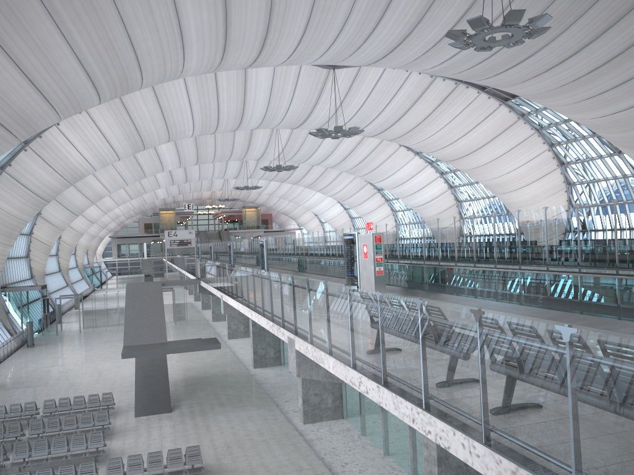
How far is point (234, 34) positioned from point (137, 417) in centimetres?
1714

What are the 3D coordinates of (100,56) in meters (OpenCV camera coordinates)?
(-8.97, -7.50, 22.75)

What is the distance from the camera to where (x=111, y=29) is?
2179cm

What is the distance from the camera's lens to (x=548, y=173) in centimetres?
4992

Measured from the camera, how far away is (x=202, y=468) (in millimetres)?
15443

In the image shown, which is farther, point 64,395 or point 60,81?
point 64,395

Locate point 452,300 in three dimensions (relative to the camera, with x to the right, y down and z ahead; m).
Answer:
(3.31, 1.55, 13.43)

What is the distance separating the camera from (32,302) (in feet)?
145

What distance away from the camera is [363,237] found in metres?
15.6

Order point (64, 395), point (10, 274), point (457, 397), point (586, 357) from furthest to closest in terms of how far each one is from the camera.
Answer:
point (10, 274), point (64, 395), point (457, 397), point (586, 357)

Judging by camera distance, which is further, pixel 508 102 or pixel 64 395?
pixel 508 102

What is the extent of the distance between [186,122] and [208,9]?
65.2ft

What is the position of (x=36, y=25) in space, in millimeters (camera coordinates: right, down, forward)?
(-10224, -7762, 20038)

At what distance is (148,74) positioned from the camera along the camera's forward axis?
26005mm

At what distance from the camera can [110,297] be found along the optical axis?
45972 millimetres

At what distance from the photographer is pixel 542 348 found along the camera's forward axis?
11.8 feet

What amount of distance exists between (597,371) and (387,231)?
17668 millimetres

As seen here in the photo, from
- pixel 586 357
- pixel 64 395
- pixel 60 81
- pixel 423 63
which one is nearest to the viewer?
pixel 586 357

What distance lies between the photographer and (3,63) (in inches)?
810

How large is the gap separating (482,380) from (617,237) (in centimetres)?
786

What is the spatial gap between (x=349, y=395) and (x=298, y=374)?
10782 millimetres

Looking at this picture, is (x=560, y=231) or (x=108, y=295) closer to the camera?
(x=560, y=231)

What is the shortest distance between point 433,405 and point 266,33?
2365 centimetres
